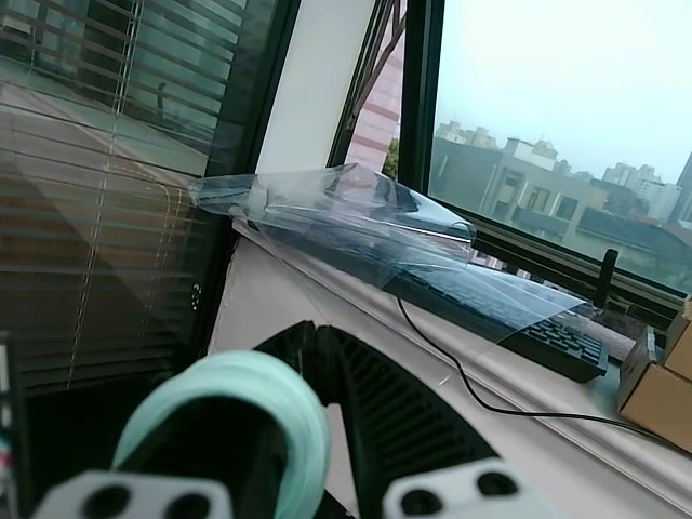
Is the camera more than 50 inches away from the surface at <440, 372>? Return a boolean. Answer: false
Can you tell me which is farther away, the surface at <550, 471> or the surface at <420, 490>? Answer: Farther: the surface at <550, 471>
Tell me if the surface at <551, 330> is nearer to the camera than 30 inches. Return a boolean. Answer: true
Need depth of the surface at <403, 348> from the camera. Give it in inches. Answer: It's roughly 22.1 inches from the lens.
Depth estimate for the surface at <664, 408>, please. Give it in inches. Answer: Approximately 15.0 inches.
